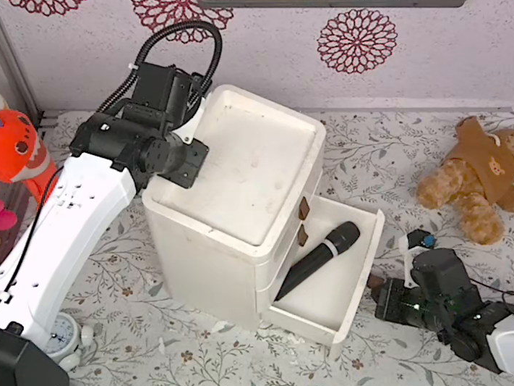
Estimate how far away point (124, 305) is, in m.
0.945
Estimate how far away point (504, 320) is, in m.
0.647
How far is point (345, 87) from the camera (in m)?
1.246
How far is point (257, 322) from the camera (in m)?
0.912
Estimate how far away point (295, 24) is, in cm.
111.6
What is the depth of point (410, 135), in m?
1.203
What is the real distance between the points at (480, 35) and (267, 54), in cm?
45.3
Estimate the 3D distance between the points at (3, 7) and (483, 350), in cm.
103.4
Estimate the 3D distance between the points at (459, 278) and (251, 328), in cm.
36.9
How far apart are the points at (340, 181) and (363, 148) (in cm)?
11.4
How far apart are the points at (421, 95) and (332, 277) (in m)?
0.524
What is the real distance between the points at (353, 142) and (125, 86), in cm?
67.5
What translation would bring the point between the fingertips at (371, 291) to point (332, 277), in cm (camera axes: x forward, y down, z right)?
6.5, -1.1, -6.0
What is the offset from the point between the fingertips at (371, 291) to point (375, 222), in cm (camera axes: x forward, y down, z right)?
5.1, -11.1, 1.6
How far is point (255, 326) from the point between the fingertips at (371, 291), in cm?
20.7
